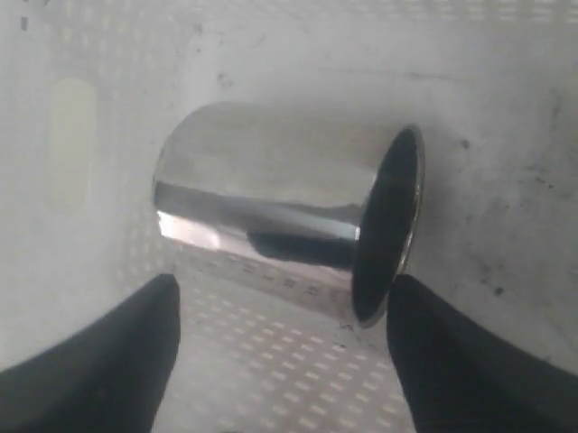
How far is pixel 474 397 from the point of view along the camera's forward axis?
0.07m

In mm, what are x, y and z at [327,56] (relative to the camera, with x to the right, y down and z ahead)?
(18, -64, 202)

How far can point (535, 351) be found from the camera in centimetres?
16.9

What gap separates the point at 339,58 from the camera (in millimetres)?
199

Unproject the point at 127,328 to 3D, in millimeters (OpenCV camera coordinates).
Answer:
(-30, 25, 85)

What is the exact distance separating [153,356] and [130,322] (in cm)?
1.5

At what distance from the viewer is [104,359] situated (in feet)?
0.24

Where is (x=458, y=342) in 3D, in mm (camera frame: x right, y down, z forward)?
(31, 27, 82)

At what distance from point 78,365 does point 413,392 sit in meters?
0.07

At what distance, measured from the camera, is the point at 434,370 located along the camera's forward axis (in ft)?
0.29

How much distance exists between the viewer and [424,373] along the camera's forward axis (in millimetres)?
95

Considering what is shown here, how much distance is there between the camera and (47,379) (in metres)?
0.07

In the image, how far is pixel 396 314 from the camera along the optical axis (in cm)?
11.1

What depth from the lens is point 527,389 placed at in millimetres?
65

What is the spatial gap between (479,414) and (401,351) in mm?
39
